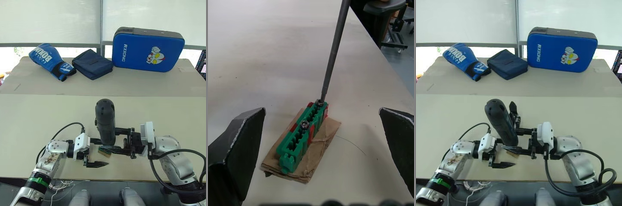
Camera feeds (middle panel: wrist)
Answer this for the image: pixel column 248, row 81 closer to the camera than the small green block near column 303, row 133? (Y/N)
N.
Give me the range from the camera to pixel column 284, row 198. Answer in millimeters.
81 millimeters.
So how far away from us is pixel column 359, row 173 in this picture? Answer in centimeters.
9.2 centimeters.
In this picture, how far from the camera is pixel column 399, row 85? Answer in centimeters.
16.1 centimeters.
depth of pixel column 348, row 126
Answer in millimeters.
118 millimeters.
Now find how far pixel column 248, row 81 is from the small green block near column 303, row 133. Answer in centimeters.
8.3 centimeters.
